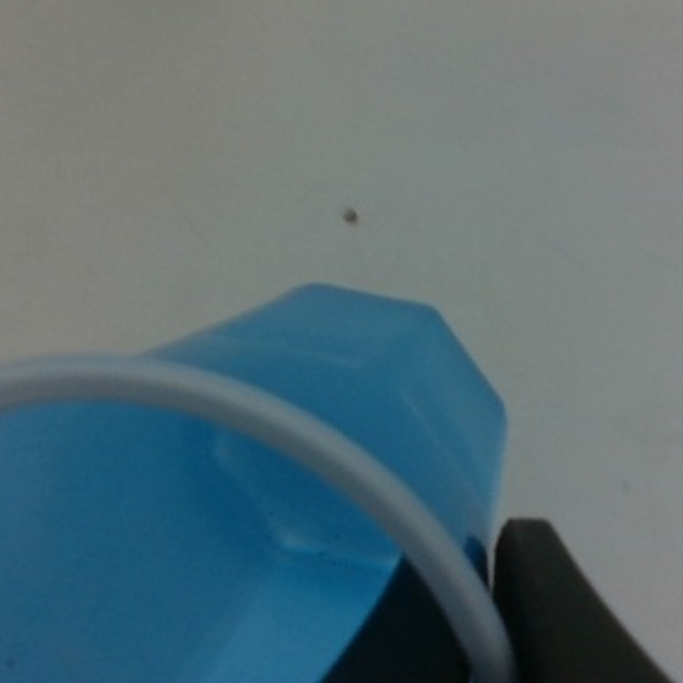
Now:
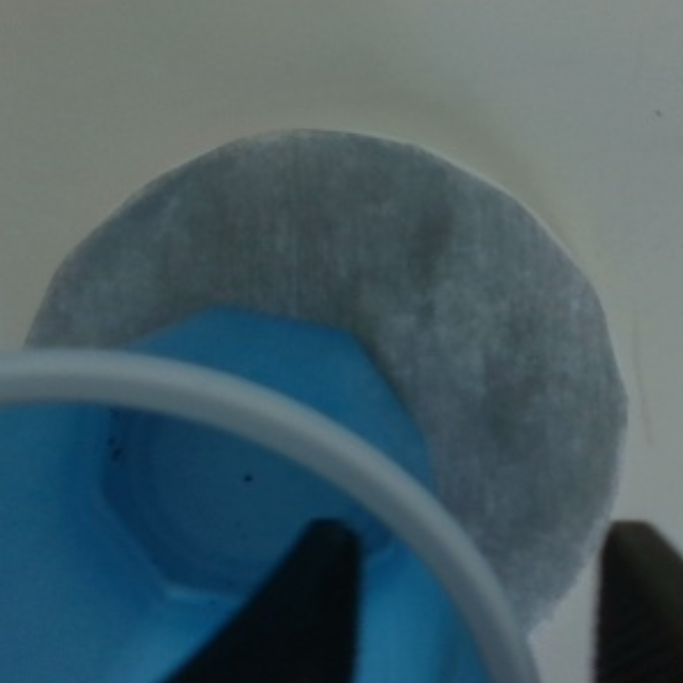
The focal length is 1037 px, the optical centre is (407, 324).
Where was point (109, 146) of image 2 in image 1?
out of view
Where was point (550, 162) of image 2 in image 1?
out of view
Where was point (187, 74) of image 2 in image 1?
out of view
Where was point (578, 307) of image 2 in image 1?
out of view
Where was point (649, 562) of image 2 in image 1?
on the gripper
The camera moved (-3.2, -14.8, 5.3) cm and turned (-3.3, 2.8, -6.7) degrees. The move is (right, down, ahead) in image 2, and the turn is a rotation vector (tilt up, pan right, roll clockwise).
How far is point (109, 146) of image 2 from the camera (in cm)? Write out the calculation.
In image 1: out of view, so can't triangulate
Estimated depth ≈ 14.8 cm
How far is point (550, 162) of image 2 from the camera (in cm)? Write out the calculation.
In image 1: out of view, so can't triangulate
Estimated depth ≈ 14.9 cm
